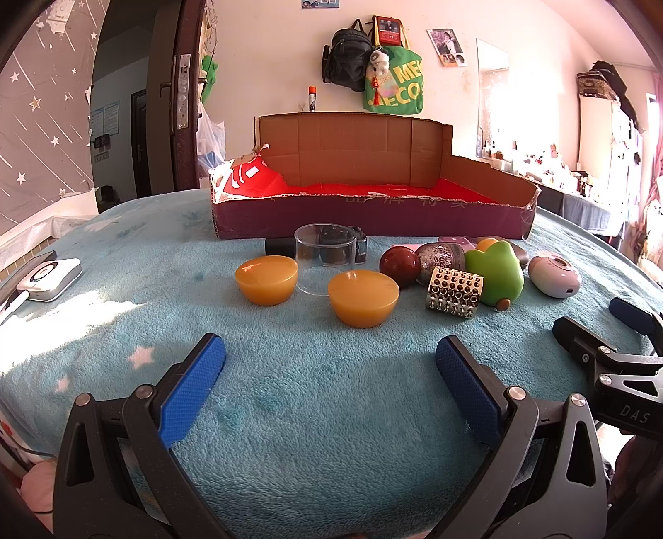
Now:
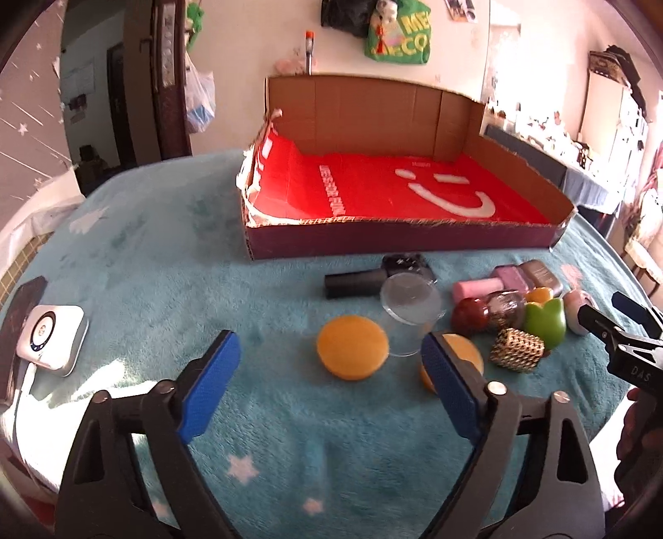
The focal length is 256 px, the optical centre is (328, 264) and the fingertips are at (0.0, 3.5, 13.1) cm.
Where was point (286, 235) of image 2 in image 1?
[243, 211]
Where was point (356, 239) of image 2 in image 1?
[303, 216]
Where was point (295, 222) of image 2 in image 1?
[250, 198]
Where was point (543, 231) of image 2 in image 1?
[504, 213]
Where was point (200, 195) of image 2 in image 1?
[196, 209]
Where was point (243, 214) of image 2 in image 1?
[211, 196]
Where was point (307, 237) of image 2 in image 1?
[261, 213]
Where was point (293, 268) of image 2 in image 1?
[249, 243]
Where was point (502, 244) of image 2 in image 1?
[460, 230]
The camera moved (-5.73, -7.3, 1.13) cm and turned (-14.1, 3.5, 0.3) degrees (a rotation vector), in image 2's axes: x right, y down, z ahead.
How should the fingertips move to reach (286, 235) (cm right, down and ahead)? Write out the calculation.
In image 1: (243, 211)
Lens distortion: small
Without the rotation = (243, 211) rotated by (14.1, -3.5, -0.3) degrees = (216, 139)
Disparity in y = 139 - 235 = -96 px
Pixels from centre = 139 - 264 = -125 px
Depth = (focal length × move down - pixels from centre × move ahead) / disparity = (256 × (-7.3) - (-125) × 1.13) / (-96) = (-1868.8 - (-141.25)) / (-96) = -1727.55 / (-96) = 18.0 cm
Right of the camera = (x - centre x) × depth / focal length = (286 - 328) × 18.0 / 256 = -3.0 cm
Down from the camera = (y - centre y) × depth / focal length = (235 - 264) × 18.0 / 256 = -2.0 cm
Offset = (right, down, depth) - fingertips = (-3.0, -2.0, 18.0) - (0.0, 3.5, 13.1) = (-3.0, -5.5, 4.9) cm
Between the fingers? no
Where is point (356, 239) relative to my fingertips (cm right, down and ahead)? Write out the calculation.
In image 1: (303, 216)
Lens distortion: small
Without the rotation = (303, 216) rotated by (14.1, -3.5, -0.3) degrees = (284, 146)
Disparity in y = 146 - 239 = -93 px
Pixels from centre = 146 - 264 = -118 px
Depth = (focal length × move down - pixels from centre × move ahead) / disparity = (256 × (-7.3) - (-118) × 1.13) / (-93) = (-1868.8 - (-133.34)) / (-93) = -1735.46 / (-93) = 18.7 cm
Right of the camera = (x - centre x) × depth / focal length = (356 - 328) × 18.7 / 256 = 2.0 cm
Down from the camera = (y - centre y) × depth / focal length = (239 - 264) × 18.7 / 256 = -1.8 cm
Offset = (right, down, depth) - fingertips = (2.0, -1.8, 18.7) - (0.0, 3.5, 13.1) = (2.0, -5.3, 5.6) cm
Between the fingers? no
